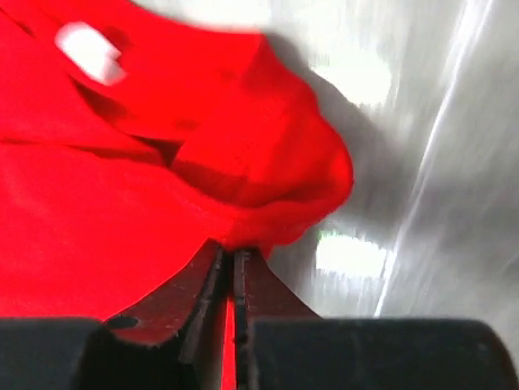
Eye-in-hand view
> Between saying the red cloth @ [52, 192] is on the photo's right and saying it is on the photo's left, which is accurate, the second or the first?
the second
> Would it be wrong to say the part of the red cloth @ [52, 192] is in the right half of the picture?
yes
